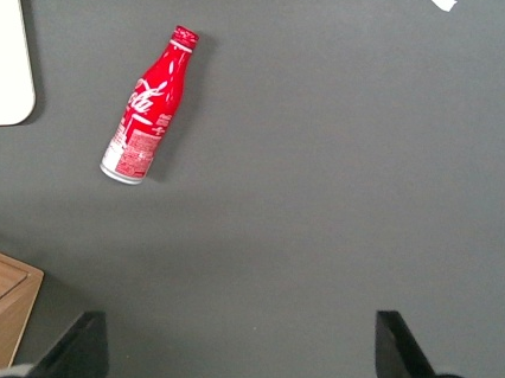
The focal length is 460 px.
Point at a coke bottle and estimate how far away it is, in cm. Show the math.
Location: (155, 100)
Endpoints: (118, 179), (187, 30)
Apparent size = sqrt((187 - 118)^2 + (179 - 30)^2) = 164 px
True size ≈ 18.5 cm
Distance = focal length * true size / apparent size = 460 * 18.5 / 164 = 51.9 cm
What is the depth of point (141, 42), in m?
0.54
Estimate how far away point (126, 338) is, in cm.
61.3
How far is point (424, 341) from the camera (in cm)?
60.7
